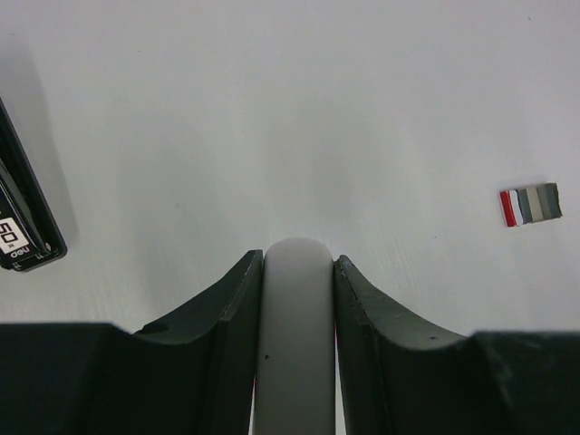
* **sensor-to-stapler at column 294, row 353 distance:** 4.7 inches
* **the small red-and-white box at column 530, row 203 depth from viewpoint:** 14.6 inches
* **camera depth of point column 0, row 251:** 8.0 inches
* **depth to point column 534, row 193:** 14.7 inches
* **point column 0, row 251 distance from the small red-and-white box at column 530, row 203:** 17.9 inches
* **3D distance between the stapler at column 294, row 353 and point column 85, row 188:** 8.3 inches
